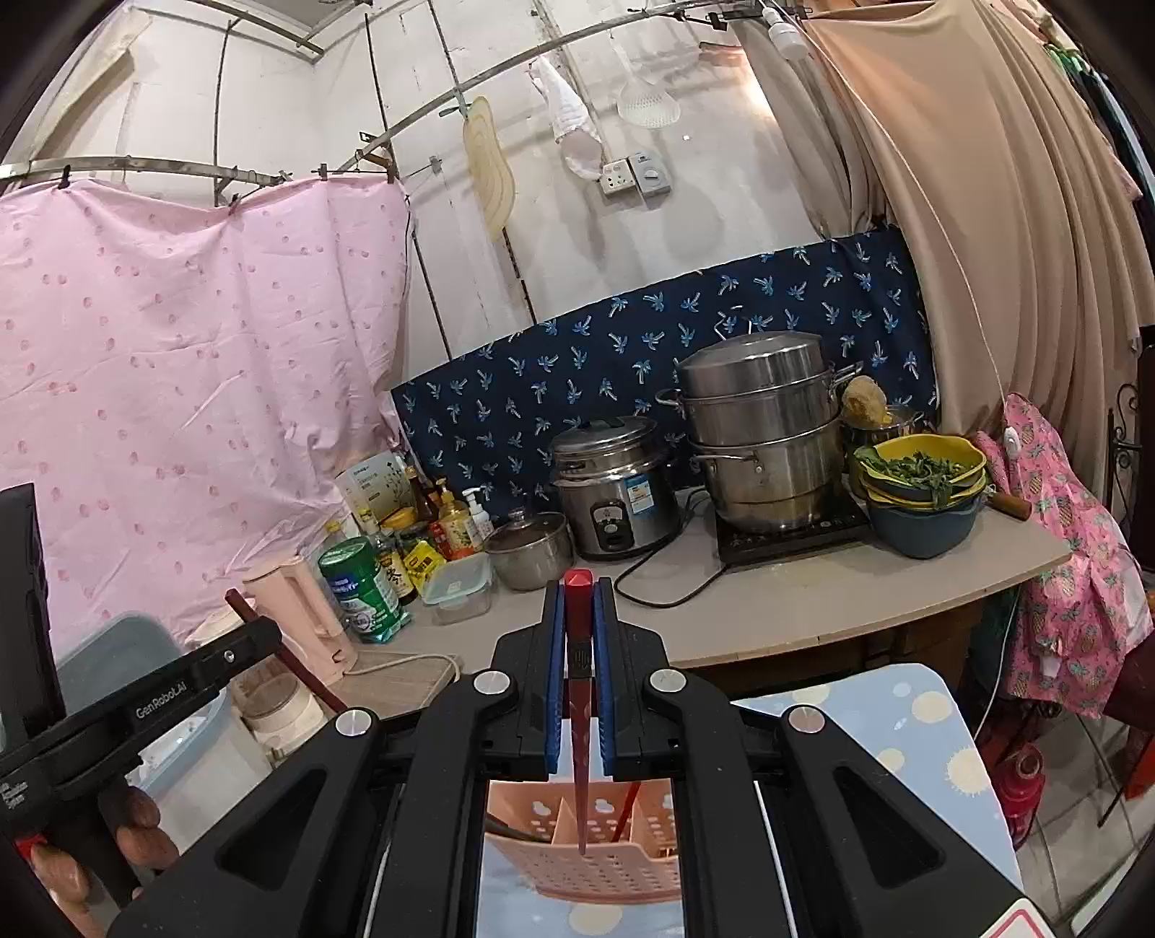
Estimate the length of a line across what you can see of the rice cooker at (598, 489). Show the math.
Physical span ~ 22.2 cm
Opposite edges: (559, 496), (668, 479)
Span in the image = sqrt((668 - 559)**2 + (496 - 479)**2) = 110 px
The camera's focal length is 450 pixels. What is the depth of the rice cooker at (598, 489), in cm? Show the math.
Depth = focal length * physical span / span in the image = 450 * 22.2 / 110 = 90.8 cm
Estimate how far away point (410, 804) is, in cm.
4.6
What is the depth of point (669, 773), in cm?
6.4
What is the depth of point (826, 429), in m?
0.659
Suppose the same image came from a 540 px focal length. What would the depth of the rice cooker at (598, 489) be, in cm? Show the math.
Depth = focal length * physical span / span in the image = 540 * 22.2 / 110 = 109.0 cm
